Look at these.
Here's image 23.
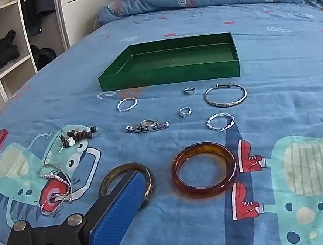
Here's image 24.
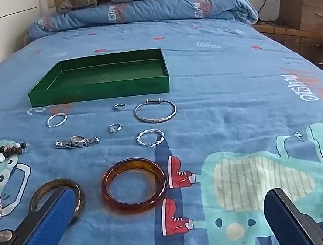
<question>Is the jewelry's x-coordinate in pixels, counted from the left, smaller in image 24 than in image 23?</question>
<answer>yes</answer>
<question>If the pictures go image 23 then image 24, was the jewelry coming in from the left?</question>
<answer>no</answer>
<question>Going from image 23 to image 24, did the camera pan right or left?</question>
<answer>right</answer>
